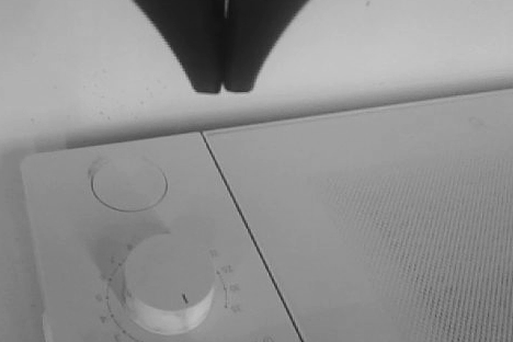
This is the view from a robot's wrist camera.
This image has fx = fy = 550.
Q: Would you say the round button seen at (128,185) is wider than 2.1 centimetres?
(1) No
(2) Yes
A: 2
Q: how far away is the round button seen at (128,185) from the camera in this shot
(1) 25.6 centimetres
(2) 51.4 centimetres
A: 1
